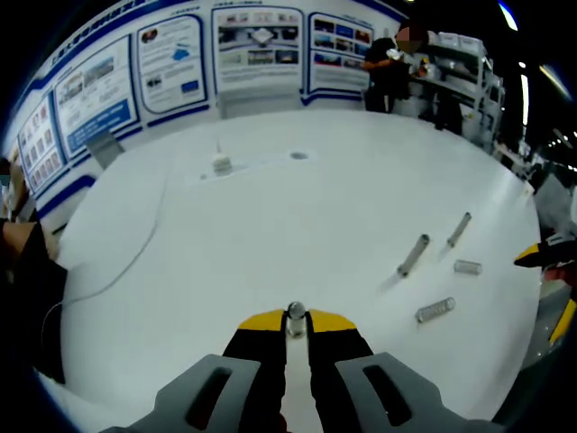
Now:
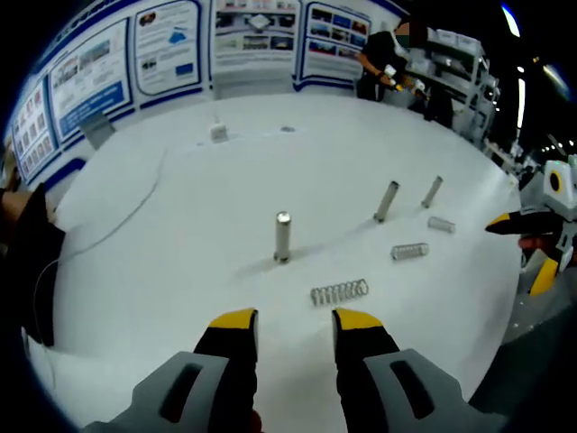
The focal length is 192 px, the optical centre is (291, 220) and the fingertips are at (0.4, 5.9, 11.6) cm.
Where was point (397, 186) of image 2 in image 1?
[427, 241]
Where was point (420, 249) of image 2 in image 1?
[446, 305]
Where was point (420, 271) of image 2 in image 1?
[446, 326]
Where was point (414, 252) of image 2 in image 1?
[440, 309]
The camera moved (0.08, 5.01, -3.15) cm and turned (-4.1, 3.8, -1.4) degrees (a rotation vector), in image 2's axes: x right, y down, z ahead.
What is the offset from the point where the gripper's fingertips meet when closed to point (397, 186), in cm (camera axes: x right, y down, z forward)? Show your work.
Match in image 1: (427, 241)
Lens distortion: too large to triangulate
Depth by eye ≈ 19.3 cm
Right of the camera ≈ 12.0 cm
Down from the camera ≈ -4.0 cm
Offset = (right, down, depth) - fingertips = (12.0, -4.0, 19.3) - (0.4, 5.9, 11.6) = (11.6, -9.9, 7.7) cm
Between the fingers? no
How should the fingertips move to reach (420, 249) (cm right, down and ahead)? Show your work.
Match in image 1: (446, 305)
Lens distortion: too large to triangulate
Depth by eye ≈ 19.2 cm
Right of the camera ≈ 15.6 cm
Down from the camera ≈ 3.5 cm
Offset = (right, down, depth) - fingertips = (15.6, 3.5, 19.2) - (0.4, 5.9, 11.6) = (15.2, -2.4, 7.6) cm
Between the fingers? no
